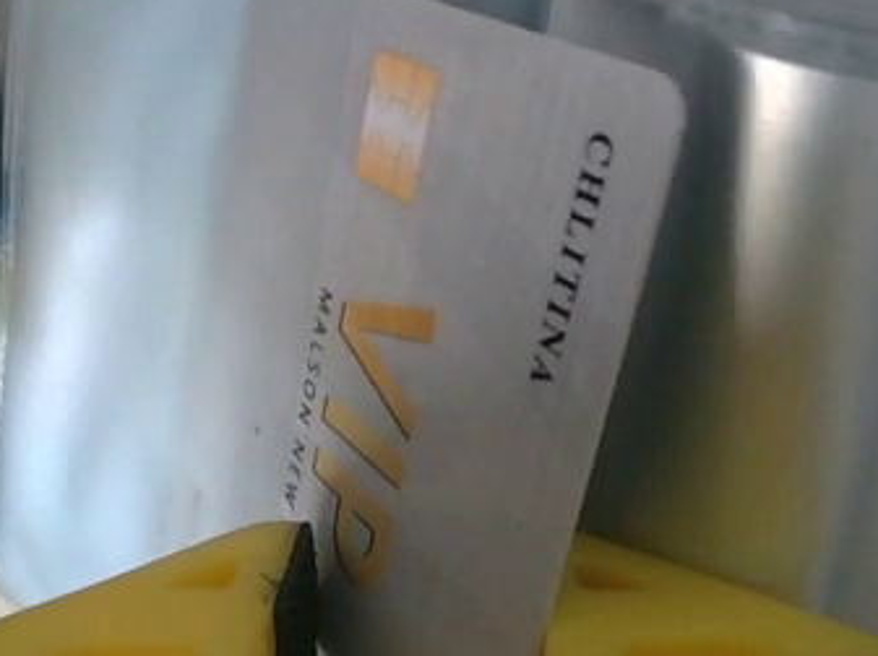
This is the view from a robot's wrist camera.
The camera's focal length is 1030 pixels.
To line the gripper up with the white-grey VIP card, it should move 0.6 centimetres right and 4.2 centimetres up.
The distance between the camera and the white-grey VIP card comes out to 7.5 centimetres.
